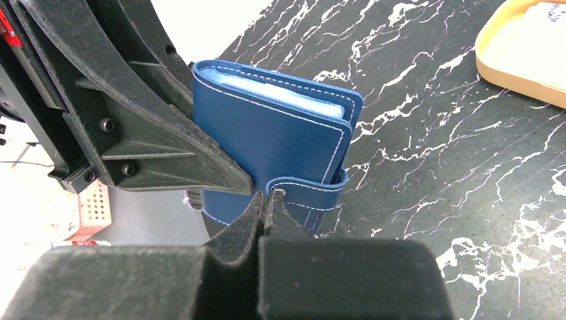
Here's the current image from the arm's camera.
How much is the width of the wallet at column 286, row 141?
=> It's about 6.8 centimetres across.
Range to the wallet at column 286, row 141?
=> Close to 13.1 centimetres.
